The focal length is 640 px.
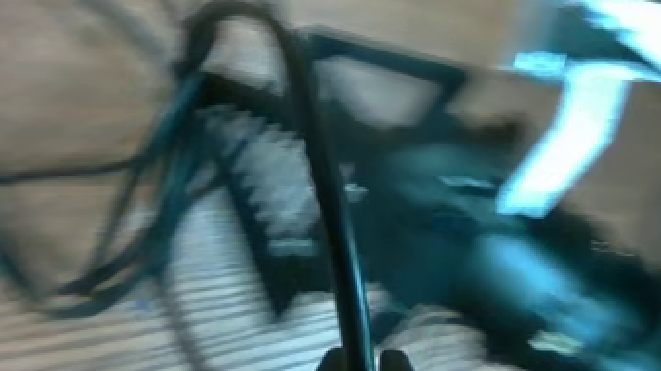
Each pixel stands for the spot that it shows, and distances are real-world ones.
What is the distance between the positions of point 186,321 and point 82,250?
0.208 feet

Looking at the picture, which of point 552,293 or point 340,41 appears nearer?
point 552,293

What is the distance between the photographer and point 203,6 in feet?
1.040

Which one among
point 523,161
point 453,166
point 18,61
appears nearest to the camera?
point 453,166

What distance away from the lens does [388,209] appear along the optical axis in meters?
0.178

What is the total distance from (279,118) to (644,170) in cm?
62.9

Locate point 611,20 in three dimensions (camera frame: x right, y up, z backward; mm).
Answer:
(79, 46, -171)

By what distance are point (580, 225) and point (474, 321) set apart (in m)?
0.047

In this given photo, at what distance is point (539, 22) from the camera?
0.176 meters

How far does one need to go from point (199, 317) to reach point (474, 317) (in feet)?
0.537

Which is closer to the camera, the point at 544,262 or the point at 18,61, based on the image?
the point at 544,262

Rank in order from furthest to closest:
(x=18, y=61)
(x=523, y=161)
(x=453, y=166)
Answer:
(x=18, y=61), (x=523, y=161), (x=453, y=166)

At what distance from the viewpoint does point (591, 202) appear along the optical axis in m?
0.604

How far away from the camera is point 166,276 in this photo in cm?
31.1

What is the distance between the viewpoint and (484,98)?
1.565 feet

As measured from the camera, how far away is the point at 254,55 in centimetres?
33.4

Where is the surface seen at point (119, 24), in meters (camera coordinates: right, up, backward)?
(-0.095, 0.073, -0.290)

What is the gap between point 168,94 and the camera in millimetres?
307

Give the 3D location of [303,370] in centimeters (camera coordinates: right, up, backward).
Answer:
(-1.5, -10.5, -37.0)

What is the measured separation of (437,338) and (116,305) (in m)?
0.240

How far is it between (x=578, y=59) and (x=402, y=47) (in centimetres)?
24.5

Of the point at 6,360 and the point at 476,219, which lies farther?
the point at 6,360

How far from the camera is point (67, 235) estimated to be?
0.279m
